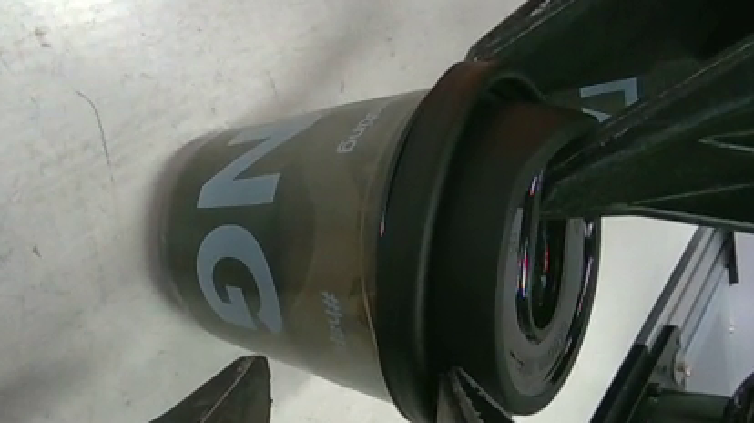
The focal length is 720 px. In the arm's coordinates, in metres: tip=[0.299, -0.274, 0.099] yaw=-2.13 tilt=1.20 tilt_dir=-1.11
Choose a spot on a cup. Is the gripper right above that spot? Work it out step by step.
Cup: at (326, 261)
Spot straight below the gripper: (351, 378)
Offset right in the picture ≈ -0.001 m
Offset up in the picture ≈ 0.026 m
Picture right, in the arm's axes = (cos(yaw), sin(yaw)) = (cos(-2.13), sin(-2.13)) = (-0.531, -0.848)
Picture up, in the arm's axes = (-sin(yaw), cos(yaw)) = (0.848, -0.531)
Move = offset right * picture right + offset up * picture up = -0.001 * (-0.531, -0.848) + 0.026 * (0.848, -0.531) = (0.023, -0.013) m
Target = tip + move = (0.299, -0.274) + (0.023, -0.013) = (0.322, -0.287) m
Length of the move = sqrt(0.023^2 + (-0.013)^2) = 0.026 m
Lined up (within 0.02 m)? 0.026 >= 0.02, so no
